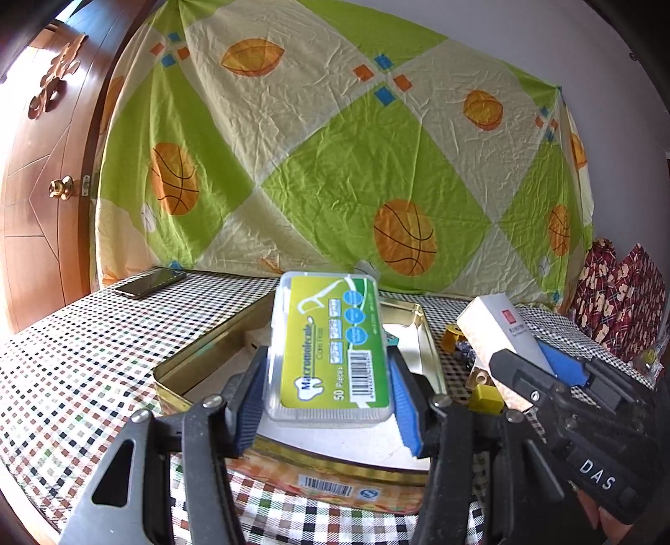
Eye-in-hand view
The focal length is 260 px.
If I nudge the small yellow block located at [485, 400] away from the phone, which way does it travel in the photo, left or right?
right
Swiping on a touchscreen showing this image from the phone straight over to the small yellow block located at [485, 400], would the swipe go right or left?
right
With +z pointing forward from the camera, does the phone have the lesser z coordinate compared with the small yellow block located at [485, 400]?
no
